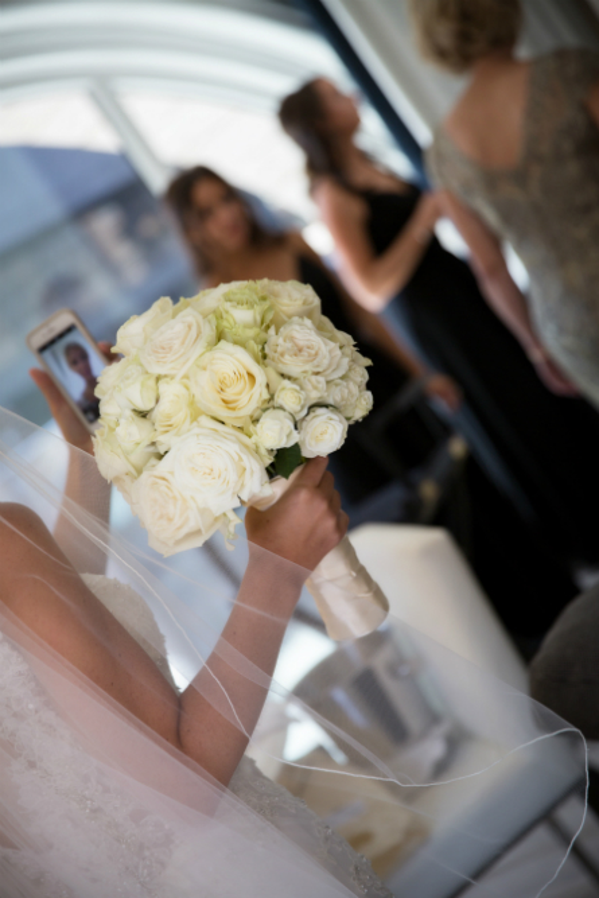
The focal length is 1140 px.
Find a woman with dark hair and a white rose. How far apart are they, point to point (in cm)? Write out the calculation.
Woman with dark hair: at (295, 260), depth ~ 240.5 cm
White rose: at (216, 466), depth ~ 93.0 cm
Gap across the image ~ 41.5 cm
Depth gap = 240.5 - 93.0 = 147.5 cm
Straight-line distance = sqrt(gap across the image**2 + depth gap**2) = sqrt(41.5**2 + 147.5**2) = 153.2 cm
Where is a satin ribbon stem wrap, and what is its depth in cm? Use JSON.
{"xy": [338, 583], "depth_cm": 107.6}
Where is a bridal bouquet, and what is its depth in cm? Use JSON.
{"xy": [229, 415], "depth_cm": 95.1}
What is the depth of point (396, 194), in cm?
234.9
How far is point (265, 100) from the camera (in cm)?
251.5
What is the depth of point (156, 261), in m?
2.39
